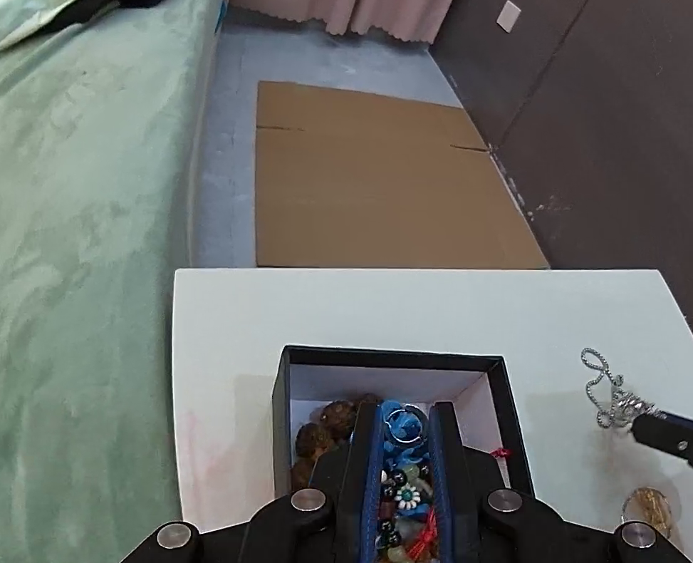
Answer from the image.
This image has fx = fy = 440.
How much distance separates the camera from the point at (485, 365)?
The depth of the point at (485, 365) is 19.6 cm.

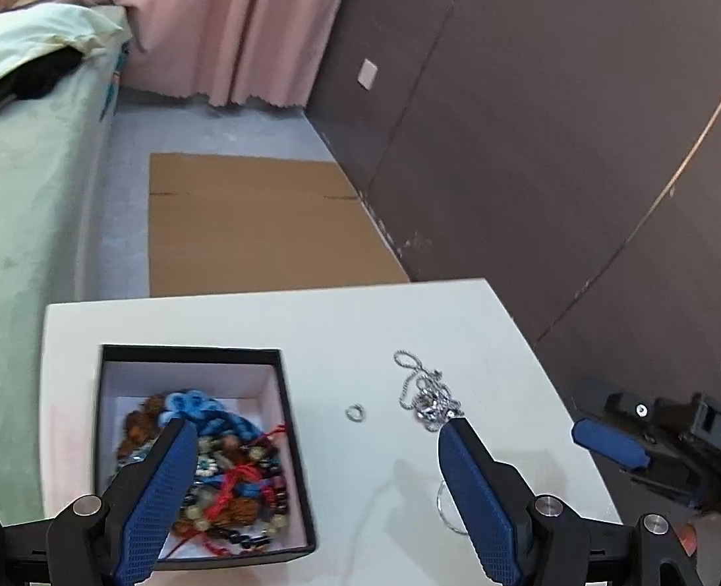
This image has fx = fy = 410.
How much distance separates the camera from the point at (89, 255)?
The depth of the point at (89, 255) is 55.6 cm.

